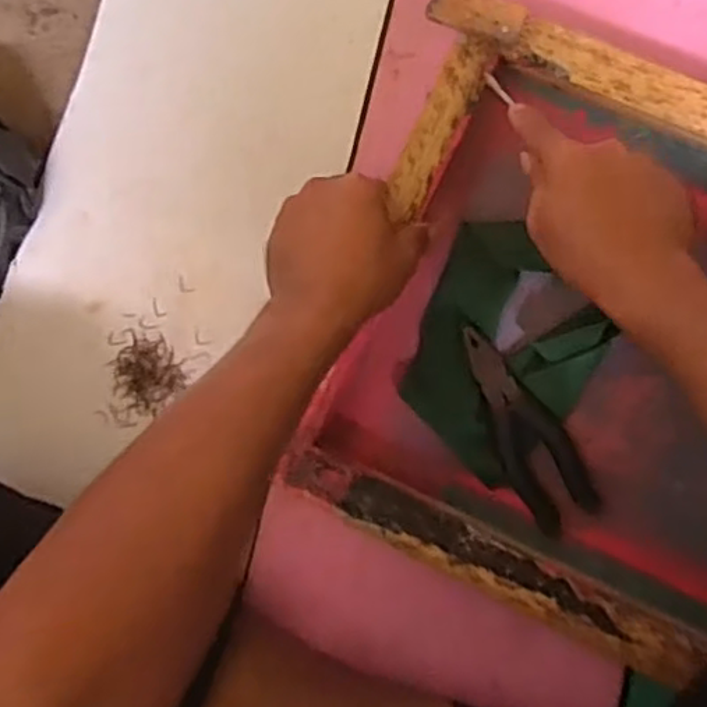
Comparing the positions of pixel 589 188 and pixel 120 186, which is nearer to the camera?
pixel 589 188

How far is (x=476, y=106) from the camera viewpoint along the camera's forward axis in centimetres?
56.7

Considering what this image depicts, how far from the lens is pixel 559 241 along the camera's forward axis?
48.4 centimetres

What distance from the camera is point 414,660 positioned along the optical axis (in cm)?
60.8

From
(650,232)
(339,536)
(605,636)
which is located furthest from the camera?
(339,536)

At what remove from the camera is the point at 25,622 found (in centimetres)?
33.5

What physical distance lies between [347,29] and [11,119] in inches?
10.92

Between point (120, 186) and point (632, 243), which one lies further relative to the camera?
point (120, 186)

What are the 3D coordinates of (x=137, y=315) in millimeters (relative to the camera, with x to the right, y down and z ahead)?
(-161, -32, 642)

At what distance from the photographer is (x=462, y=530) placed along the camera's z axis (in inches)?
22.50

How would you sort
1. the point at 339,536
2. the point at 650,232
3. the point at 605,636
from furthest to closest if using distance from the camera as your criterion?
the point at 339,536 → the point at 605,636 → the point at 650,232

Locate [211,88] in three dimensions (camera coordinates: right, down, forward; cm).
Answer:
(-11.1, -20.9, 63.6)

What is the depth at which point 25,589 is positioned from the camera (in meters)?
0.353

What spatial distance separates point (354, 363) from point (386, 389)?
0.030 metres

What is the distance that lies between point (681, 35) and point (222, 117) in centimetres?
35.6

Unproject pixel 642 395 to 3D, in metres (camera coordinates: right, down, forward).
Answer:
(0.203, 0.028, 0.582)

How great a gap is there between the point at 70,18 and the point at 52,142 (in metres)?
0.109

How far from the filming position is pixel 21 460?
2.144 feet

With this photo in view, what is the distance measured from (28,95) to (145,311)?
20.5 centimetres

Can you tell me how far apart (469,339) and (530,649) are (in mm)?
214

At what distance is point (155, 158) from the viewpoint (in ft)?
2.114

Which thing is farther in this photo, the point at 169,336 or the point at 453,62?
the point at 169,336

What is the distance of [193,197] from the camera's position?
64.3 cm
